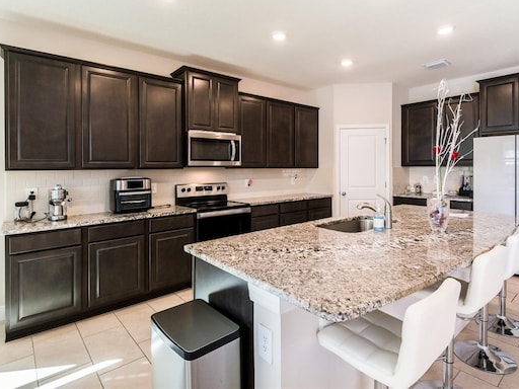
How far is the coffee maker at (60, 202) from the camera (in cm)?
279.5
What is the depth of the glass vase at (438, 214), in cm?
218.4
